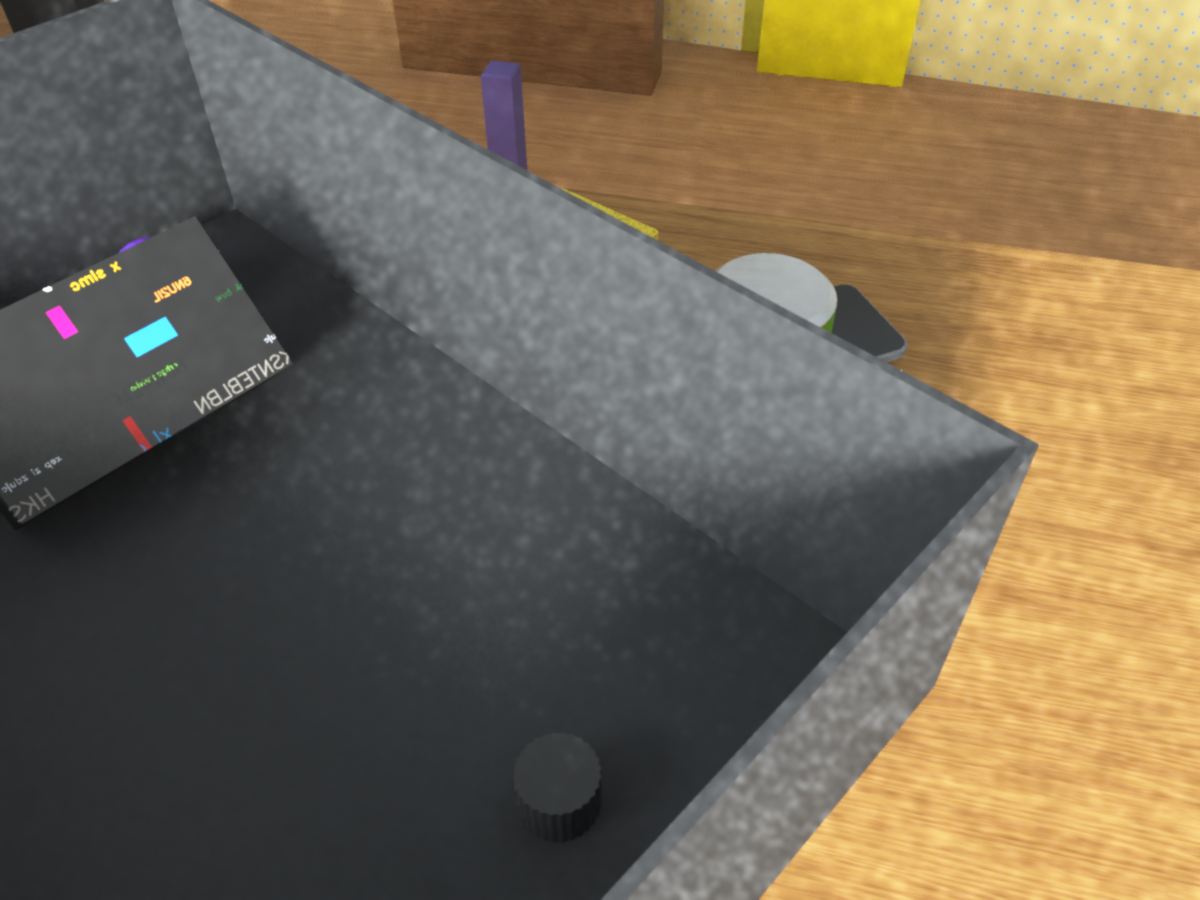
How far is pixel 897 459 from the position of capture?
0.429m

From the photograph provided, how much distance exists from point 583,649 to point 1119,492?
1.044 ft

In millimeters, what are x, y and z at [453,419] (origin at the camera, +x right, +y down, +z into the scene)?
(-88, -18, 627)

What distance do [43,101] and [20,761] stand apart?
1.314ft

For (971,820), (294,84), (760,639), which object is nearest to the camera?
(971,820)

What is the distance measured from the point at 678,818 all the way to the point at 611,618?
0.245 m

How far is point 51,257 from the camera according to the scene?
0.696 meters

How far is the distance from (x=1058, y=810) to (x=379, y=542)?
35.5 centimetres

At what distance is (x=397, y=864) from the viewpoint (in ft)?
1.458

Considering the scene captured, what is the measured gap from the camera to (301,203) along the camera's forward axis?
0.697 m

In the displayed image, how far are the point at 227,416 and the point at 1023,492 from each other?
0.468m

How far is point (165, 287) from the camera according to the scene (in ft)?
1.852

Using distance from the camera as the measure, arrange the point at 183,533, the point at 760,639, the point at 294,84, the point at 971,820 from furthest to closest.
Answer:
1. the point at 294,84
2. the point at 183,533
3. the point at 760,639
4. the point at 971,820

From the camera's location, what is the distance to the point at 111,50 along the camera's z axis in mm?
656

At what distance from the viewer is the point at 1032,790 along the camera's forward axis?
18.41 inches

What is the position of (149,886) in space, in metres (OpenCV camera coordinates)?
(-0.190, 0.184, 0.439)

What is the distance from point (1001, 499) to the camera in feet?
1.246

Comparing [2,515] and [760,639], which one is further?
[2,515]

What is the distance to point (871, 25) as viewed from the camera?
265.0 cm

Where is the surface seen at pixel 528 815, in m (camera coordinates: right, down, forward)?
(-0.030, 0.155, 0.441)

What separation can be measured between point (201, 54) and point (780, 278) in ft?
1.380
